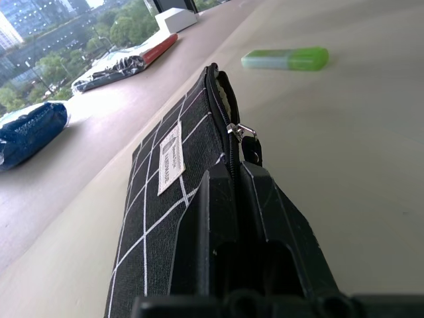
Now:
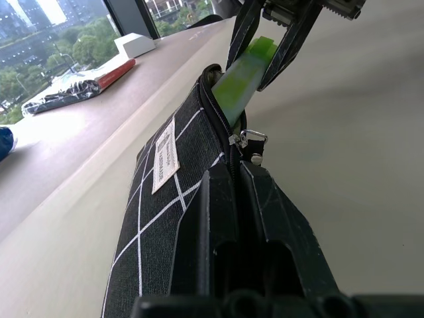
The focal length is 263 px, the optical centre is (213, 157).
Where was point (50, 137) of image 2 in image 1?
[99, 112]
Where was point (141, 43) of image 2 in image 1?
[183, 17]
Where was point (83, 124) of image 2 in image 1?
[130, 99]
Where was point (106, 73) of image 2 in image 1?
[150, 49]
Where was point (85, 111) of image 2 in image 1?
[131, 87]
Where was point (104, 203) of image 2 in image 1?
hidden
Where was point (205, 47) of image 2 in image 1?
[250, 17]
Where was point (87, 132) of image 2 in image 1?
[135, 106]
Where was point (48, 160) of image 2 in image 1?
[100, 133]
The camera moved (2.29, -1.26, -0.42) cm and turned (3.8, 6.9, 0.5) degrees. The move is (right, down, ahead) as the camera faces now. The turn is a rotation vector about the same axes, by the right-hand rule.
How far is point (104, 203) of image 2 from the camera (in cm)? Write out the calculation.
Match in image 1: hidden, so can't triangulate
Depth by eye ~ 23.4 cm
